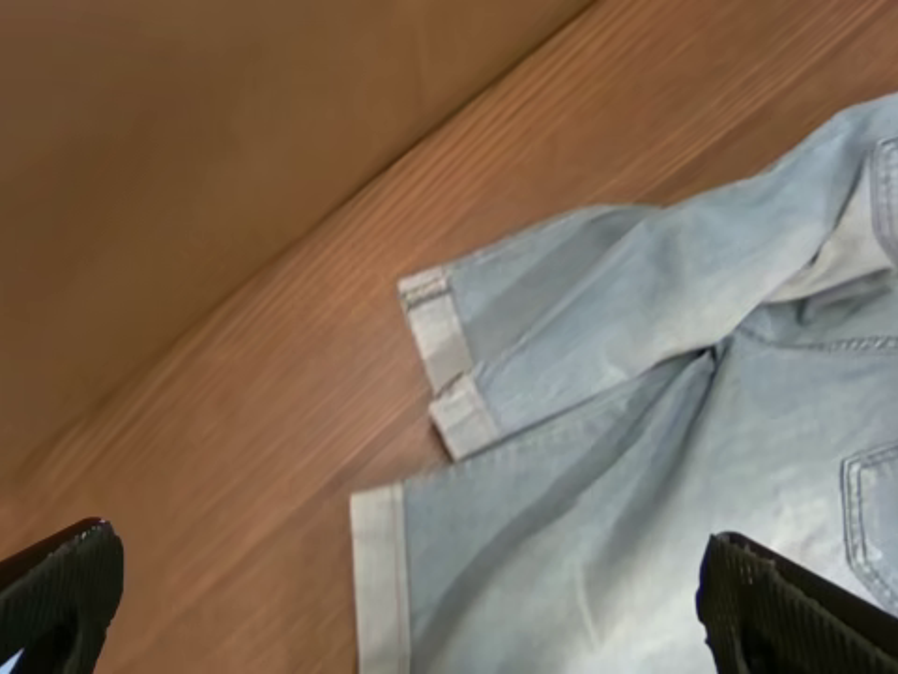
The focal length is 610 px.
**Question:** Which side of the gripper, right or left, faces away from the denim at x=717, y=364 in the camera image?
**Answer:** Left

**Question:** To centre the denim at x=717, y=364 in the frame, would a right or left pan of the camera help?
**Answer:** Right

